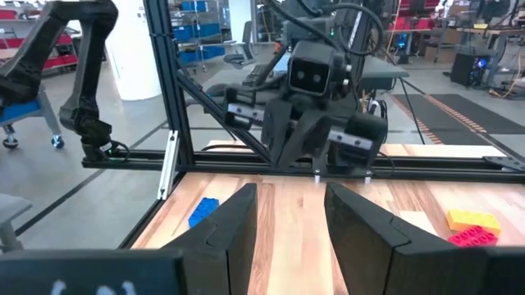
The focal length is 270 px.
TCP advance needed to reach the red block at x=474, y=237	22.7 centimeters
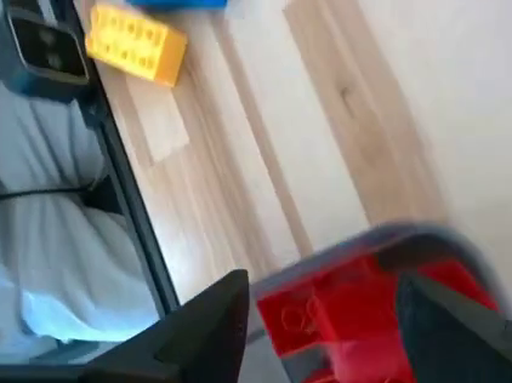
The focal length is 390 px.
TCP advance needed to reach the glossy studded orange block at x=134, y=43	16.1 centimeters
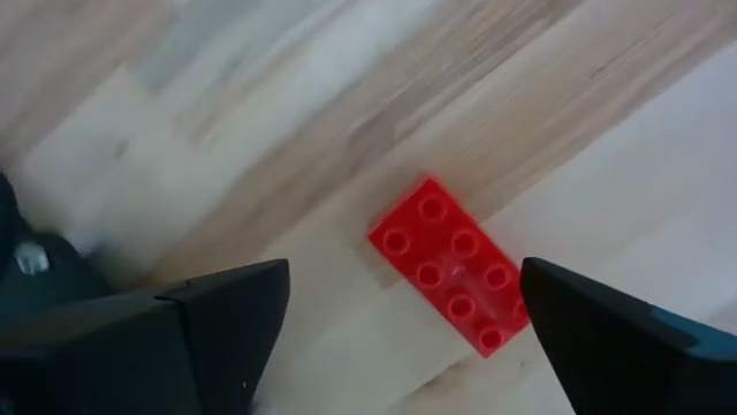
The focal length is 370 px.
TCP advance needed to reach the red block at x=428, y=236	2.3 centimeters
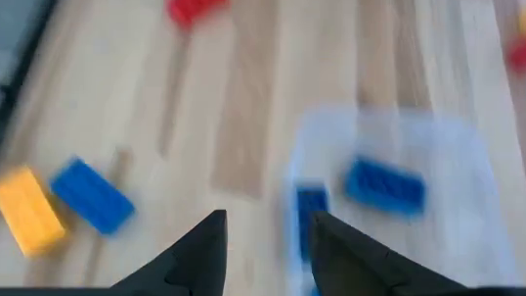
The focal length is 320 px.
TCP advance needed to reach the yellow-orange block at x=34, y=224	10.8 centimeters
